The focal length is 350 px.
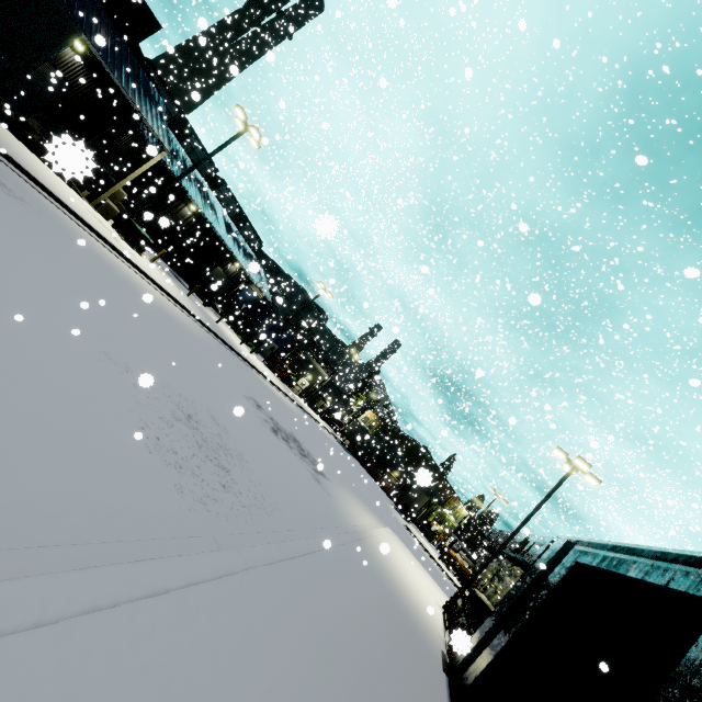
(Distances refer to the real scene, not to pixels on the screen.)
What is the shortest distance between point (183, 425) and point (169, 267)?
1195 inches

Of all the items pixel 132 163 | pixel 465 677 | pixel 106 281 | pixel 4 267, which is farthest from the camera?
pixel 132 163

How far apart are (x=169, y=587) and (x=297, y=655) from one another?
2.12 metres

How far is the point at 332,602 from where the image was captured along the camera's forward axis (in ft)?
21.5

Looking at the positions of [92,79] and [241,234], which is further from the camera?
[241,234]

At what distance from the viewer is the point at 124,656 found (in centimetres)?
265

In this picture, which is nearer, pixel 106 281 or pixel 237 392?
pixel 106 281

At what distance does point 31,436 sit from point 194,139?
4129 cm

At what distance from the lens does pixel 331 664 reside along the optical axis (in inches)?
195

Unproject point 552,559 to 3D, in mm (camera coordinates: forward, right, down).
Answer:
(9805, 5622, 5837)

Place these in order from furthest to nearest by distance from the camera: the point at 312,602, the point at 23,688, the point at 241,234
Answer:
the point at 241,234 → the point at 312,602 → the point at 23,688

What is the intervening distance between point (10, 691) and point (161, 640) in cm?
121

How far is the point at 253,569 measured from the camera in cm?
510

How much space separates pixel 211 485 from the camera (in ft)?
21.9

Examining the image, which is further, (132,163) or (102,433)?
(132,163)

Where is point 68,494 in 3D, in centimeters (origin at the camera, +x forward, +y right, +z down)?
(371, -299, 151)

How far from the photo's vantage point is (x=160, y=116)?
2288cm

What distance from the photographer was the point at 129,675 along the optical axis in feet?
8.47

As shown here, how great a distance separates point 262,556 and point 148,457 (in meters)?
2.38

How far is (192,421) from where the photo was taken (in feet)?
27.5

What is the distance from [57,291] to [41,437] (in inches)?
196

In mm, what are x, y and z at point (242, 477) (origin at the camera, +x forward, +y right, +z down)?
(8383, -2580, 3026)

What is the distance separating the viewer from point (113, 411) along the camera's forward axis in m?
5.71
